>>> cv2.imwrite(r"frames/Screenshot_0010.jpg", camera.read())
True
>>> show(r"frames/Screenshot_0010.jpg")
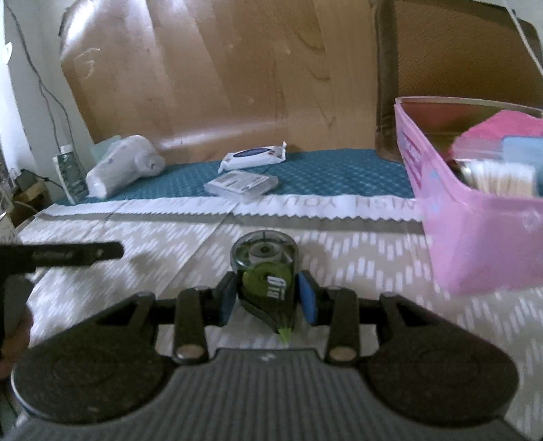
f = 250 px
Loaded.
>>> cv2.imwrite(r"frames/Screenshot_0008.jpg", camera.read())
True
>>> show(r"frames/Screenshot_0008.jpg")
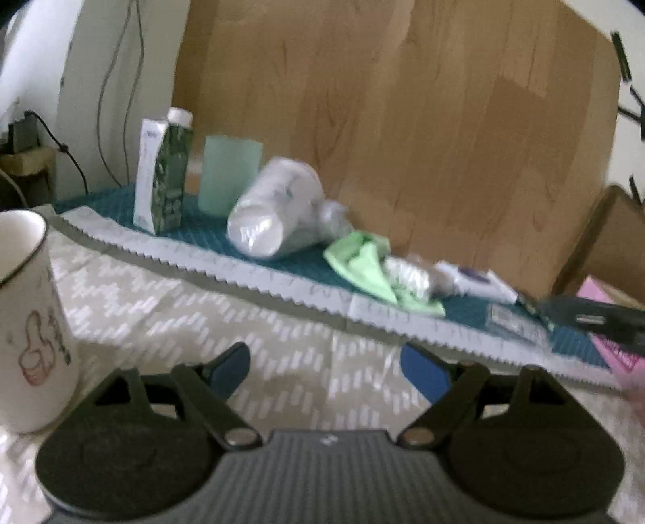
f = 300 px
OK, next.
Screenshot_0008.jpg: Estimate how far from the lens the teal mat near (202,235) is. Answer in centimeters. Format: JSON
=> {"estimate_cm": 29.1}
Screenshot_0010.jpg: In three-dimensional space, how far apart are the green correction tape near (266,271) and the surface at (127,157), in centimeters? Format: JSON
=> {"estimate_cm": 45.1}
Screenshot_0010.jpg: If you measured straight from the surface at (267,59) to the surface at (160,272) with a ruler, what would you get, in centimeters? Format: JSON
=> {"estimate_cm": 40.8}
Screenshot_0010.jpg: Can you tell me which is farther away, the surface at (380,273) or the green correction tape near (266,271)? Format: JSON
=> {"estimate": "surface at (380,273)"}
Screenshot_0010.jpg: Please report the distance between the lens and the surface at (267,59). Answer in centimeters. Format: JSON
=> {"estimate_cm": 40.5}
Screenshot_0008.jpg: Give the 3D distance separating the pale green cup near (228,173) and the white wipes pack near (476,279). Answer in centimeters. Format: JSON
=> {"estimate_cm": 34.3}
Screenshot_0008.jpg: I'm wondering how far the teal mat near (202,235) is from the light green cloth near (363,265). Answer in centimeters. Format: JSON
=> {"estimate_cm": 17.0}
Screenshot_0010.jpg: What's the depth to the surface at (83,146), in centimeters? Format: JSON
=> {"estimate_cm": 43.9}
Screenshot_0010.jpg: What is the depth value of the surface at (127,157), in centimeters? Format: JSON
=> {"estimate_cm": 44.4}
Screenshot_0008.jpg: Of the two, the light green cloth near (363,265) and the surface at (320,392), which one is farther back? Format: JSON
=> {"estimate": "light green cloth near (363,265)"}
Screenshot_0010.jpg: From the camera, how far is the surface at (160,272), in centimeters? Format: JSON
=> {"estimate_cm": 21.6}
